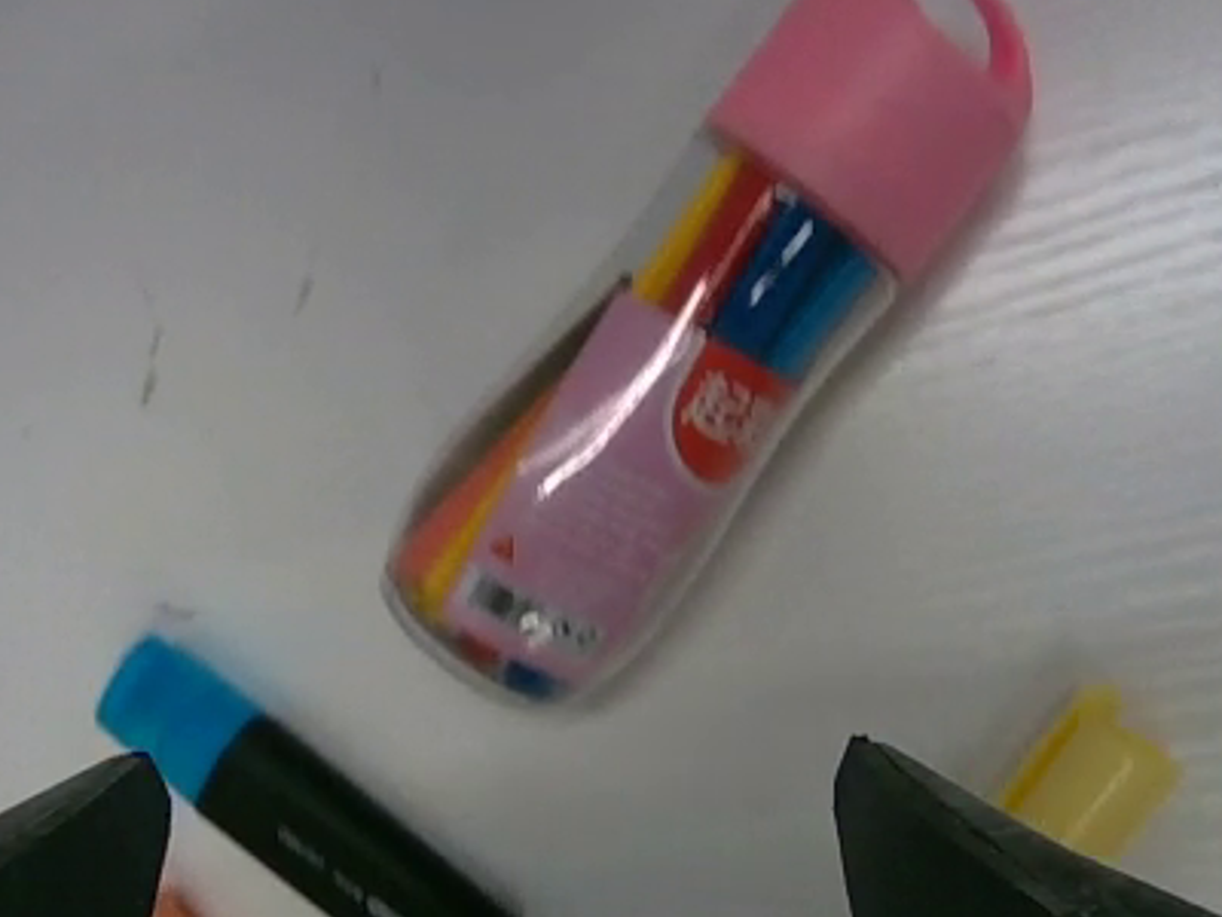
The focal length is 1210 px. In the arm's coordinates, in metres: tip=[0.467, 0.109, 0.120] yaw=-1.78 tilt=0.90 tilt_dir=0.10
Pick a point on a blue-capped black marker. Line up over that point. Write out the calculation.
Blue-capped black marker: at (233, 762)
Where the gripper would land: (687, 706)
Error right in the image ≈ -0.092 m
Error up in the image ≈ -0.012 m
Image right, in the arm's axes = (cos(yaw), sin(yaw)) = (cos(-1.78), sin(-1.78)) = (-0.208, -0.978)
Image up, in the arm's axes = (-sin(yaw), cos(yaw)) = (0.978, -0.208)
Move = error right × image right + error up × image up = -0.092 × (-0.208, -0.978) + (-0.012) × (0.978, -0.208) = (0.007, 0.092) m
Goal = tip + move = (0.467, 0.109) + (0.007, 0.092) = (0.474, 0.201) m
Length of the move = √(0.007² + 0.092²) = 0.092 m
Lined up already (within 0.02 m)? 0.092 ≥ 0.02, so no
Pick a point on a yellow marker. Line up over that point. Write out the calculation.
Yellow marker: at (1095, 777)
Where the gripper would land: (687, 706)
Error right in the image ≈ 0.071 m
Error up in the image ≈ -0.008 m
Image right, in the arm's axes = (cos(yaw), sin(yaw)) = (cos(-1.78), sin(-1.78)) = (-0.208, -0.978)
Image up, in the arm's axes = (-sin(yaw), cos(yaw)) = (0.978, -0.208)
Move = error right × image right + error up × image up = 0.071 × (-0.208, -0.978) + (-0.008) × (0.978, -0.208) = (-0.023, -0.068) m
Goal = tip + move = (0.467, 0.109) + (-0.023, -0.068) = (0.444, 0.041) m
Length of the move = √((-0.023)² + (-0.068)²) = 0.072 m
Lined up already (within 0.02 m)? 0.072 ≥ 0.02, so no
